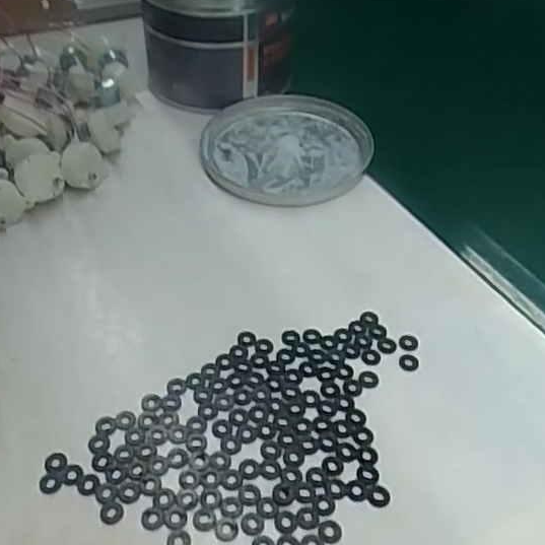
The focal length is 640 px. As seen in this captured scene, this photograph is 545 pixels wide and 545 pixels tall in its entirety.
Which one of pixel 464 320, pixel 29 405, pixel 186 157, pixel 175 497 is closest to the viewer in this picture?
pixel 175 497

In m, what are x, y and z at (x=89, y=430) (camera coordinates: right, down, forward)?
(-0.094, 0.081, 0.327)

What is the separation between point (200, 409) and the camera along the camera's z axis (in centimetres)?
33.9

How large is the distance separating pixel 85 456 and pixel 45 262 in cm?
14.8

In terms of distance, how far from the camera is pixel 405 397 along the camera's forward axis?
35.2 centimetres

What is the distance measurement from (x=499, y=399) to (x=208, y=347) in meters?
0.160

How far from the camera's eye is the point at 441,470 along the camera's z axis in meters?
0.322

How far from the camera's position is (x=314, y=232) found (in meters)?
0.433

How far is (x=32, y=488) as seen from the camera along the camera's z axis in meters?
0.305

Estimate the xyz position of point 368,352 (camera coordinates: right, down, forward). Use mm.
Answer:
(54, 45, 370)

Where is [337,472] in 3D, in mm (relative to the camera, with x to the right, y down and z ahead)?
(31, 97, 318)

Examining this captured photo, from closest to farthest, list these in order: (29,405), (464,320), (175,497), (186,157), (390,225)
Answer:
(175,497) < (29,405) < (464,320) < (390,225) < (186,157)

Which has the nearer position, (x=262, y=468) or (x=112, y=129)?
(x=262, y=468)

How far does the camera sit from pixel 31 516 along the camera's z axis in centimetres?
29.6

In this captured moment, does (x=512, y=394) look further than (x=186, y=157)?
No

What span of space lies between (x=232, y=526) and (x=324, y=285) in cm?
15.5

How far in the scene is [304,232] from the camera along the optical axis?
0.434m

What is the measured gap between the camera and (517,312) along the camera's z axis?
395 millimetres

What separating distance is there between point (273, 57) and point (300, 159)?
9.3cm

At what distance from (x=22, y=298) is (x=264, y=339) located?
15.2 cm

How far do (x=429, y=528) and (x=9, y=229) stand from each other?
0.320m

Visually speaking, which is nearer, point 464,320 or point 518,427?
point 518,427

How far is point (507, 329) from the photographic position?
1.262ft
